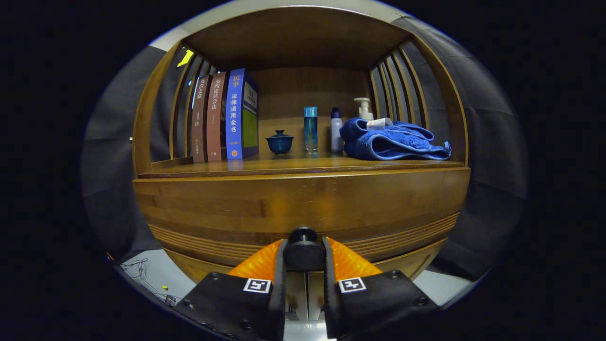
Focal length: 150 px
Q: Tell me whether the round dark drawer knob at (303,248) is closer to the camera than the small white tube at (380,123).
A: Yes
Q: which is nearer, point (206,250) or point (267,263)
A: Point (267,263)
Q: What's the as-the-crow-flies distance from point (232,159) to the small white tube at (380,123)? [cm]
A: 29.1 centimetres
Q: How far is point (267,263) located from point (212,139)? [cm]
A: 32.7 centimetres
Q: how far the round dark drawer knob at (303,248) from point (389,122)
[cm]
A: 24.1 centimetres
Q: How much is the distance from point (206,250) to point (182,139)? [cm]
A: 28.0 centimetres
Q: How far back from the lens is point (389,122)? [cm]
A: 21.5 centimetres
Q: Point (232,159) and point (258,64): which of them is farther from the lens?
A: Point (258,64)
